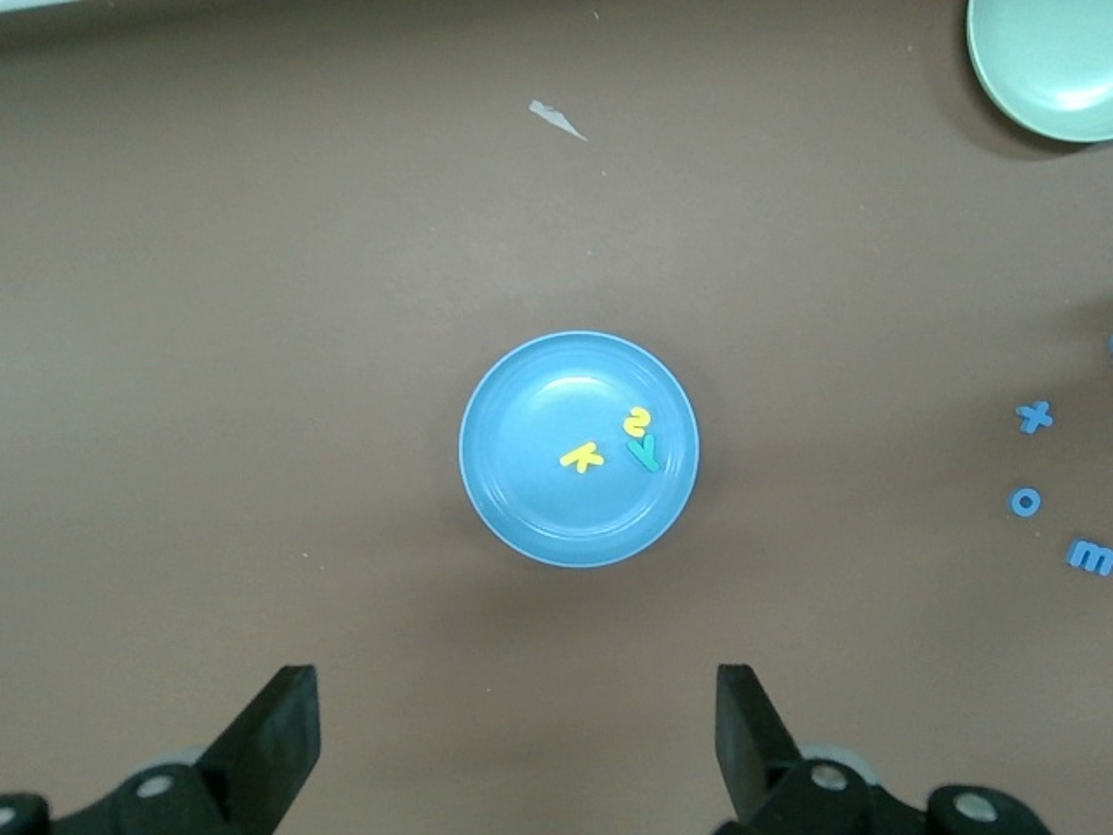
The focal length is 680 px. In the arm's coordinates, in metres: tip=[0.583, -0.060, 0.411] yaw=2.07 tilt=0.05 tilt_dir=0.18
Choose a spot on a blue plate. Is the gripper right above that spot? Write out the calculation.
Blue plate: at (578, 434)
Going straight down, the gripper lands at: (557, 434)
Gap right in the picture: about 0.017 m
Gap up in the picture: about 0.001 m
Picture right, in the arm's axes = (cos(yaw), sin(yaw)) = (cos(2.07), sin(2.07)) = (-0.479, 0.878)
Picture up, in the arm's axes = (-sin(yaw), cos(yaw)) = (-0.878, -0.479)
Move = gap right * picture right + gap up * picture up = 0.017 * (-0.479, 0.878) + 0.001 * (-0.878, -0.479) = (-0.009, 0.014) m
Goal = tip + move = (0.583, -0.060) + (-0.009, 0.014) = (0.574, -0.046) m
Length of the move = sqrt((-0.009)^2 + 0.014^2) = 0.017 m
Lined up (within 0.02 m)? 0.017 < 0.02, so yes
